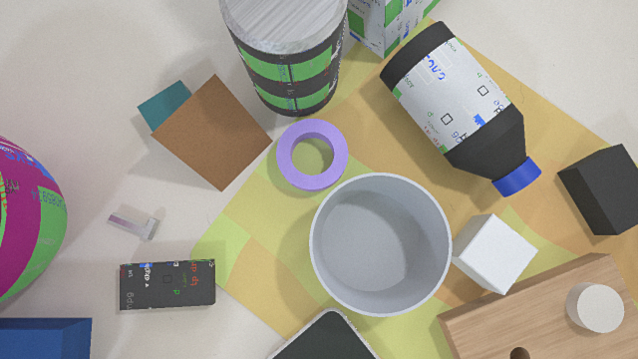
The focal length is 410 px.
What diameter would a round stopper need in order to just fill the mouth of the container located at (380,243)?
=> 3.3 in
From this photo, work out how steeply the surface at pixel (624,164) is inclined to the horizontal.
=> 0°
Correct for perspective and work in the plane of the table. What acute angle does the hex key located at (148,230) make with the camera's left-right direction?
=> 22°
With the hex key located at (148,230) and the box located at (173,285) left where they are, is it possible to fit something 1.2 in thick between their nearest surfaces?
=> no
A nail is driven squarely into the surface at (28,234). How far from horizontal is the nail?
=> 3°
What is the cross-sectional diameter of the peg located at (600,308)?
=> 1.2 in
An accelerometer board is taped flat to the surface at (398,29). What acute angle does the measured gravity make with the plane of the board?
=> 11°
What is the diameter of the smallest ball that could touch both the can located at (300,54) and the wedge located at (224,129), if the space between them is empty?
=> 0.6 in
